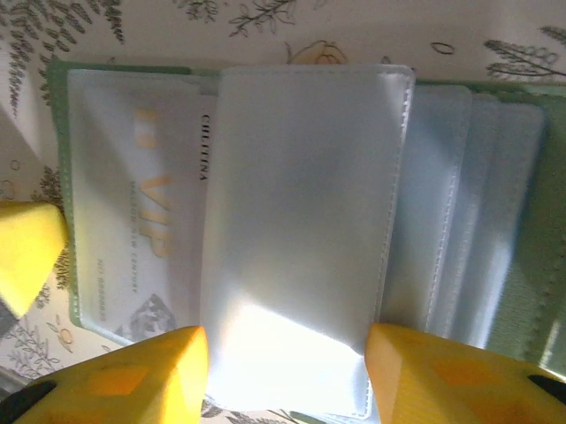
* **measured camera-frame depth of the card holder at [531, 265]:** 0.08 metres
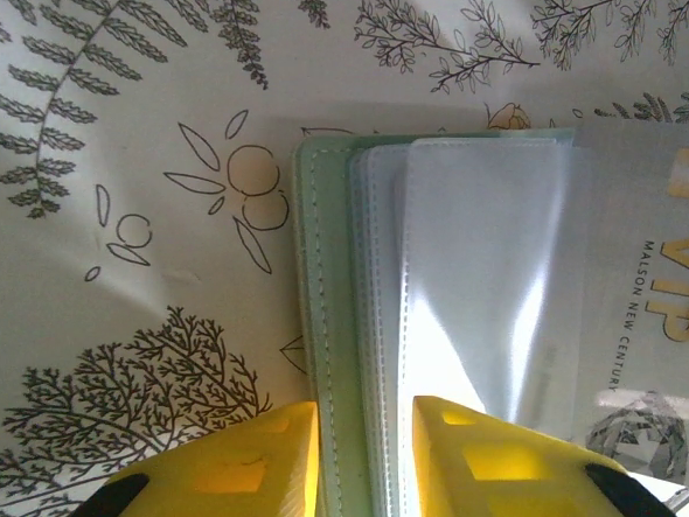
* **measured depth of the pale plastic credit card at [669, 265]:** 0.12 metres
